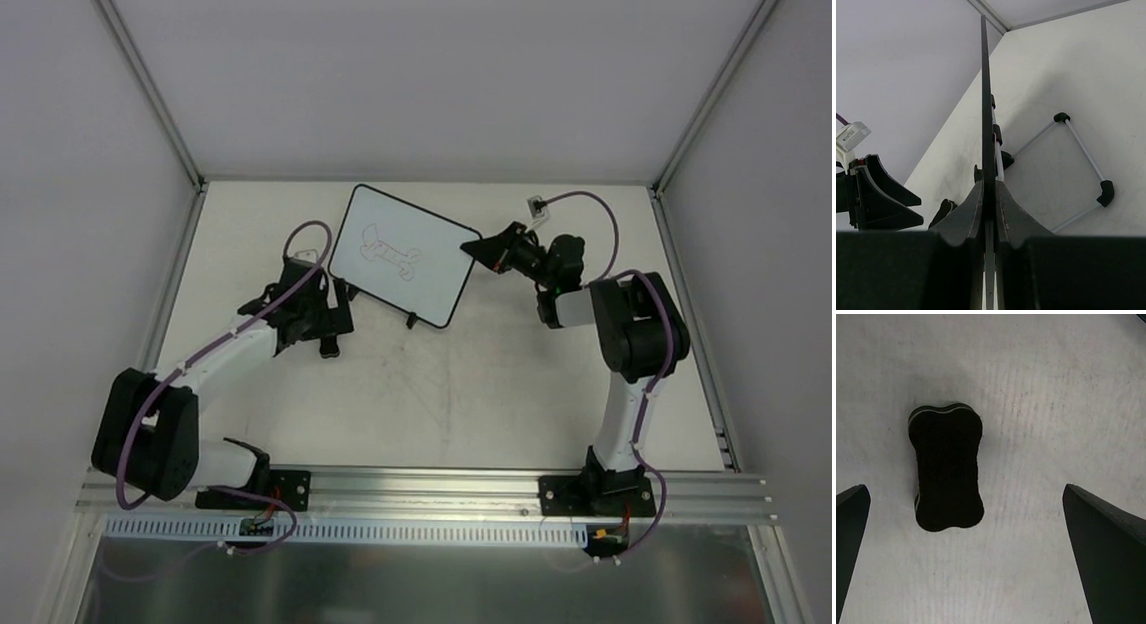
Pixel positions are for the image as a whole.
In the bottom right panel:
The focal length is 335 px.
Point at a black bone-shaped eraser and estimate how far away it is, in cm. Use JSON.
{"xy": [945, 468], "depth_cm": 18.3}
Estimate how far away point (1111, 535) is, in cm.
10.2
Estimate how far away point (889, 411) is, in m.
0.187
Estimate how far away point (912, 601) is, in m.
0.221
